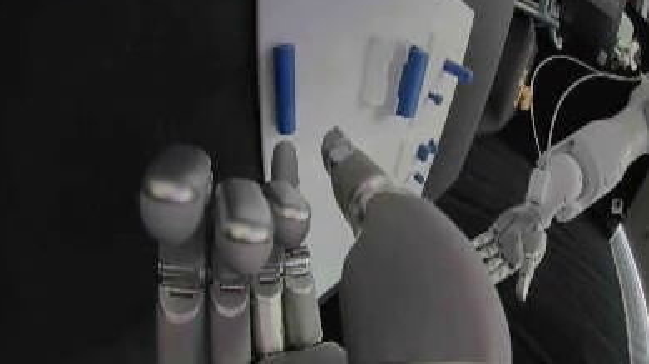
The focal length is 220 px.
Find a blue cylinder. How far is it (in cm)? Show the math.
Pixel: (413, 75)
Opposite edges: (404, 115), (419, 48)
Apparent size = sqrt((419 - 404)^2 + (115 - 48)^2) = 69 px
Actual size ≈ 5.9 cm
Depth = focal length * actual size / apparent size = 220 * 5.9 / 69 = 18.8 cm
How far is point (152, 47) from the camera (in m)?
0.09
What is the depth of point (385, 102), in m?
0.23
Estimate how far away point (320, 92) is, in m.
0.17
